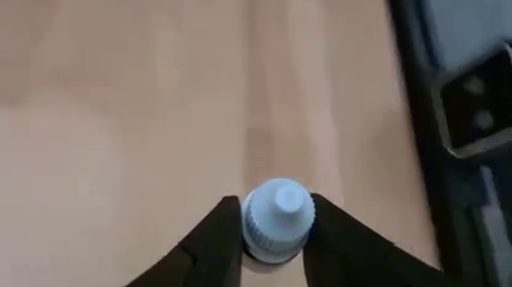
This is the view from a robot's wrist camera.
From the lens, the white-capped bottle at (276, 220) is about 9cm away.
